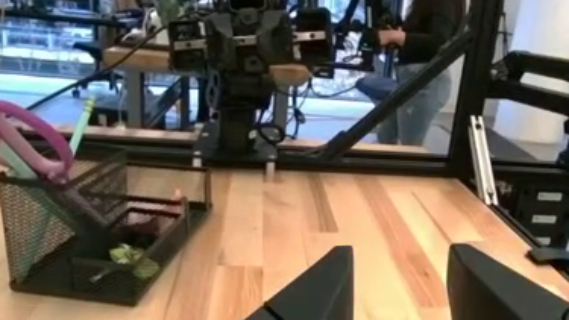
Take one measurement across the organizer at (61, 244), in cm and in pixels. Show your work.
True span ≈ 19.5 cm
Edges: (6, 244), (202, 220)
Apparent span = √((202 - 6)² + (244 - 220)²) = 197 px
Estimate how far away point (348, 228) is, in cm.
59.0
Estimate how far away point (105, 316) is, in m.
0.382
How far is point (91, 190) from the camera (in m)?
0.410
